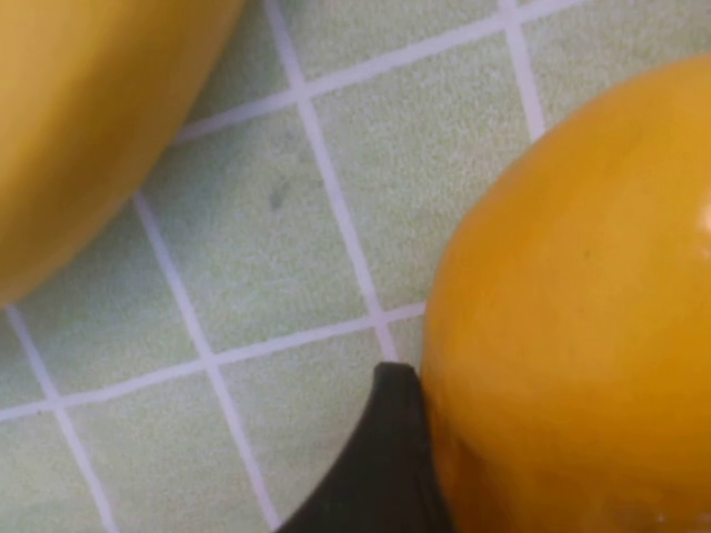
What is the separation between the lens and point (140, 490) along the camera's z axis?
16.5 centimetres

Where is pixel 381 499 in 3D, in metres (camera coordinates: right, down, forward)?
(0.003, 0.024, 0.071)

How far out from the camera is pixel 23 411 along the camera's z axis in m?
0.163

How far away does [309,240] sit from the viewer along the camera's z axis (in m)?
0.137

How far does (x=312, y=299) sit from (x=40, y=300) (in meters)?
0.063

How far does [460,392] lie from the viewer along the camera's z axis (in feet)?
0.299

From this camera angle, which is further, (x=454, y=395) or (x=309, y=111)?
(x=309, y=111)

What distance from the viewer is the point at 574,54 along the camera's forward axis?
4.60 inches

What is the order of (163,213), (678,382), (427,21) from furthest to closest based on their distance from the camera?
1. (163,213)
2. (427,21)
3. (678,382)

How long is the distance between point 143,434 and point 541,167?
0.378 ft

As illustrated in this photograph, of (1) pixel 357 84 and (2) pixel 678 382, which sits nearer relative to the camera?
(2) pixel 678 382

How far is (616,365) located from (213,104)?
89 mm

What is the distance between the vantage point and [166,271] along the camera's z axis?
0.474 ft

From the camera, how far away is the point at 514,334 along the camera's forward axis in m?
0.084

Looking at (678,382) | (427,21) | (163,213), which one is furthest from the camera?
(163,213)

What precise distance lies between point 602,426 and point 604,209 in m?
0.025

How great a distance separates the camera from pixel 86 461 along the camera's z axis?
165mm

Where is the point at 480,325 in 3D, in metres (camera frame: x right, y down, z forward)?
(0.017, 0.007, 0.089)

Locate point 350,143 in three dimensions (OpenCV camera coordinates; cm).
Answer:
(0.0, -2.5, 12.9)

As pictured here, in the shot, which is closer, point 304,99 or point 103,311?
point 304,99

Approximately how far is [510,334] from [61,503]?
0.448 feet

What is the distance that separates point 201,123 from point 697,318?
0.096m

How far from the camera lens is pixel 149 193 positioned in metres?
0.139
